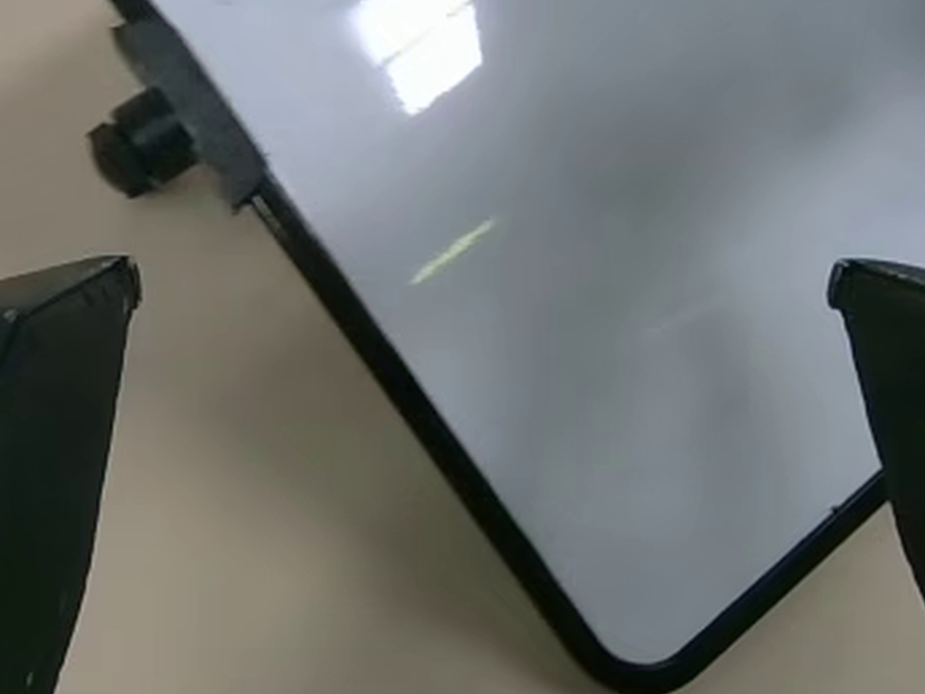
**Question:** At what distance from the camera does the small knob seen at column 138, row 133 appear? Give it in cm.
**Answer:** 15

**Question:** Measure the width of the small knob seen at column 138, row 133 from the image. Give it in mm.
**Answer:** 13

